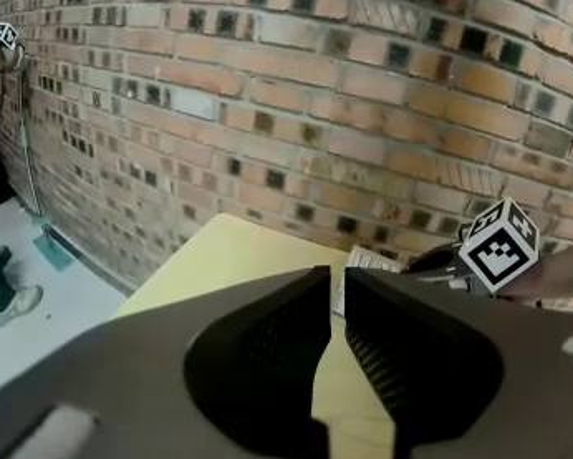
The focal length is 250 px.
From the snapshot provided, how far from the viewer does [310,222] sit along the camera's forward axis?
1.882 ft

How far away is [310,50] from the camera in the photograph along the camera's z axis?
35.3 centimetres

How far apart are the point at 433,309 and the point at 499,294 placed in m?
0.296

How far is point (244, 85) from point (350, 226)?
0.372m

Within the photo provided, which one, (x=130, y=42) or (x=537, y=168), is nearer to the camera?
(x=537, y=168)

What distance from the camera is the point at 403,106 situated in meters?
0.359

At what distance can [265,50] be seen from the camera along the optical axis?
1.239ft

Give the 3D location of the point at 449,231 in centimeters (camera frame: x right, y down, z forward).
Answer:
(34.4, 2.1, 47.5)

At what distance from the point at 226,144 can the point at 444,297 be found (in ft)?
1.740

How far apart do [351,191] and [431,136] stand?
19.1 centimetres

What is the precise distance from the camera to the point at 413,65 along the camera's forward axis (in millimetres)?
311

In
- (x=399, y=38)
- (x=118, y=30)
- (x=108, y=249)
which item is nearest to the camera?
(x=399, y=38)

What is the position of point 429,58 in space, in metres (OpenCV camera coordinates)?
(0.231, -0.268, 0.295)

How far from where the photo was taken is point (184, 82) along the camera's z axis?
1.544ft

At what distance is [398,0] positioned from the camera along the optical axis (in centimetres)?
25.5

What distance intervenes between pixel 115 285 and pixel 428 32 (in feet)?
5.240

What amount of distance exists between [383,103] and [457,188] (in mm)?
227

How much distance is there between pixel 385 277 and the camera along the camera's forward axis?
9.7cm

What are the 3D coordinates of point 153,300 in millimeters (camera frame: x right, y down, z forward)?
(-226, 129, 429)

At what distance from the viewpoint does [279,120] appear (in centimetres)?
45.2

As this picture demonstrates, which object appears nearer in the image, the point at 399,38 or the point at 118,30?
the point at 399,38

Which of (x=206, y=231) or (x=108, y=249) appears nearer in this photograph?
(x=206, y=231)

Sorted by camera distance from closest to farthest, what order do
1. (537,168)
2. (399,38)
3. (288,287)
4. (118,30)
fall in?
(288,287) → (399,38) → (537,168) → (118,30)
